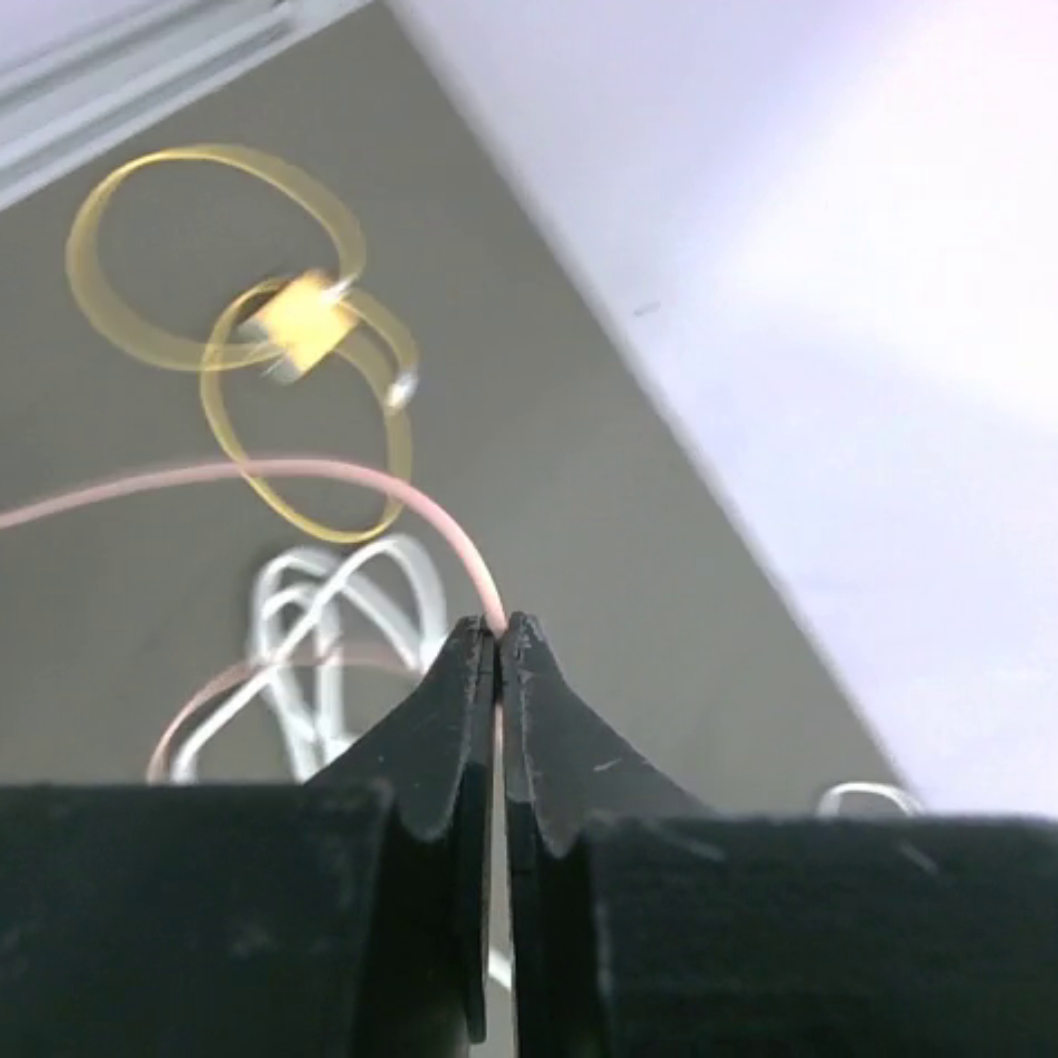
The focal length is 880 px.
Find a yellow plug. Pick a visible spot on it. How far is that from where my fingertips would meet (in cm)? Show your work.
Where the fingertips would meet: at (499, 636), depth ≈ 14.9 cm
Yellow plug: at (306, 322), depth ≈ 49.9 cm
Forward = object depth - fingertip depth = 49.9 - 14.9 = 35.0 cm
Right of the fingertips ≈ -10.8 cm
Down from the fingertips ≈ -13.4 cm
Total distance = √(forward² + right² + down²) = √(35.0² + (-10.8)² + (-13.4)²) = 39.0 cm
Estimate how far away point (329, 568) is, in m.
0.51
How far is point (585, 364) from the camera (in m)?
0.68
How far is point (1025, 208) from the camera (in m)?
0.49
